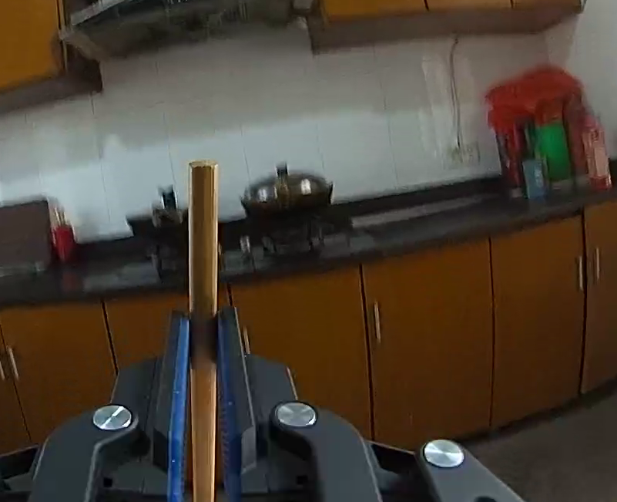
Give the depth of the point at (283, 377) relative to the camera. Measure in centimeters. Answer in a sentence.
The camera is separated from the point at (283, 377) by 9.9 cm.
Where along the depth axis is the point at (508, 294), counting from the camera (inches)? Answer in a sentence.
The range from the camera to the point at (508, 294) is 56.1 in.
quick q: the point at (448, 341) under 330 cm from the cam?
Yep.
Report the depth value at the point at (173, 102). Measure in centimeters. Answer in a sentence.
From where the picture was taken, the point at (173, 102) is about 180.9 cm away.
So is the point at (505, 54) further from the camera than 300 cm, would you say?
Nope.
